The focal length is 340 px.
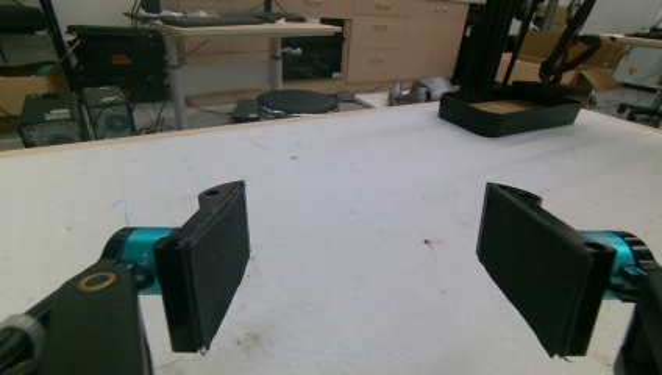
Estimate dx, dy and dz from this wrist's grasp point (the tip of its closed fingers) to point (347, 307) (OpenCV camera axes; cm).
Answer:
(-0.1, 5.7, 6.5)

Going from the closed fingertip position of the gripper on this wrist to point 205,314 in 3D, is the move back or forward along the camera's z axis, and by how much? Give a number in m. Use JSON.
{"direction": "back", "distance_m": 0.039}

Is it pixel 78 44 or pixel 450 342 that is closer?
pixel 450 342

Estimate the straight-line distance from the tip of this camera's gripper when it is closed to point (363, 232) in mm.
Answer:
127

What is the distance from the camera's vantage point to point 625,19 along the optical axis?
112.06 inches

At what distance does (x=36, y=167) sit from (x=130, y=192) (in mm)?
96

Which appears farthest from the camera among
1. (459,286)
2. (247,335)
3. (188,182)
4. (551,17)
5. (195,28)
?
(551,17)

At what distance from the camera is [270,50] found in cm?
199.1

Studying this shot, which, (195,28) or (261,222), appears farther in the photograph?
(195,28)

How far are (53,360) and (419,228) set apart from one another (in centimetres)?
22.4

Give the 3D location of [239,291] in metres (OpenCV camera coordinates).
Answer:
(-0.048, 0.056, 0.181)

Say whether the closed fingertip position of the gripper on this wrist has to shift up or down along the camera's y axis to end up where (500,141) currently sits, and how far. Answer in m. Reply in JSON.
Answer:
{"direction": "up", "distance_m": 0.061}

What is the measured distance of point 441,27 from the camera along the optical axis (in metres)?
3.105

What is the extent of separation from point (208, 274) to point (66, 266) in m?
0.167

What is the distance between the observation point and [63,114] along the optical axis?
1213mm

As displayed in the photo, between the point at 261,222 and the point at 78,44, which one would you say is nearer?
the point at 261,222

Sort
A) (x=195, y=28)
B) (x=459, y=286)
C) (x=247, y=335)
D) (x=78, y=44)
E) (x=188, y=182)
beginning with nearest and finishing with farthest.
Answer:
(x=247, y=335) → (x=459, y=286) → (x=188, y=182) → (x=195, y=28) → (x=78, y=44)

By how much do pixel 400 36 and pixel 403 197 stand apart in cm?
306.4

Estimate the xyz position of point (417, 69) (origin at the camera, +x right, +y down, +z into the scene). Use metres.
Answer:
(0.839, -1.115, 3.207)

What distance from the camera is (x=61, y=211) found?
23.0 cm

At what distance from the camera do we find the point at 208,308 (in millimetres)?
75

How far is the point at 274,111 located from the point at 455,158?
853mm

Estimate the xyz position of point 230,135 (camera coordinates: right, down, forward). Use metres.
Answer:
(-0.109, -0.057, 0.370)

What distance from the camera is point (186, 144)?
341 mm

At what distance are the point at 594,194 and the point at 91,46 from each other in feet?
8.289

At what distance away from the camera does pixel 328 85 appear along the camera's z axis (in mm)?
2935

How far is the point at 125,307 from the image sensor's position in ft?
0.175
